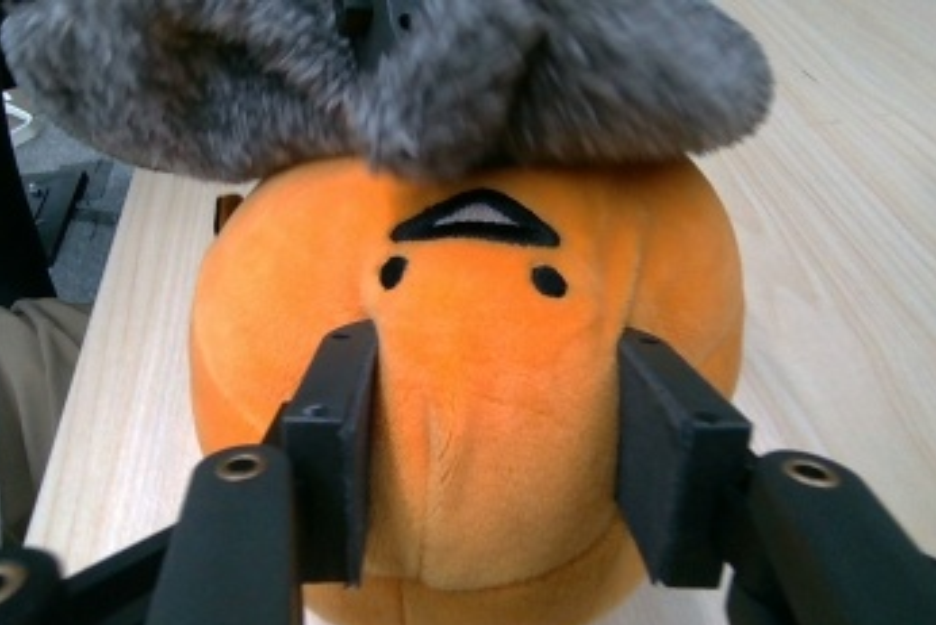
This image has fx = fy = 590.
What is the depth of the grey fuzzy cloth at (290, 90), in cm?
12.3
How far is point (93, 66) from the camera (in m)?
0.12
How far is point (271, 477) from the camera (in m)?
0.06
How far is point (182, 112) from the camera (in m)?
0.13
